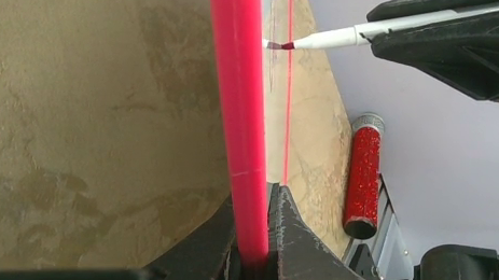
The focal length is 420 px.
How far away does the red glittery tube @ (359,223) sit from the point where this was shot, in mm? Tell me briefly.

The red glittery tube @ (359,223) is at a depth of 506 millimeters.

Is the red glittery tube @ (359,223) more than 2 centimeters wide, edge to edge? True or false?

True

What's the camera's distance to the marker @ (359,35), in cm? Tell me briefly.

From the viewpoint of this photo, the marker @ (359,35) is 19.2 centimeters away.

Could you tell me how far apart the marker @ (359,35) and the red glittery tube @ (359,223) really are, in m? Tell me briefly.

The straight-line distance between the marker @ (359,35) and the red glittery tube @ (359,223) is 0.357 meters.

